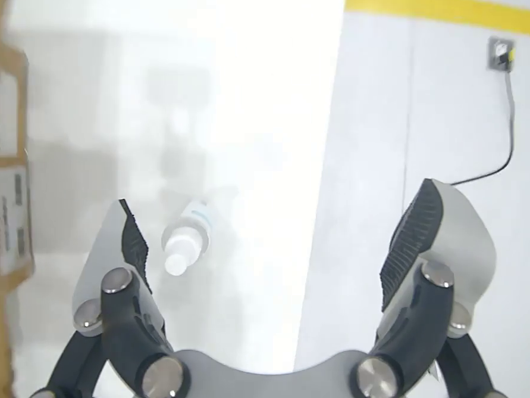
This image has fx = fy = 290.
How much jaw opening does the white cap require in millimeters? Just the number.
25

The white cap — depth in millimeters? Just the number.
209

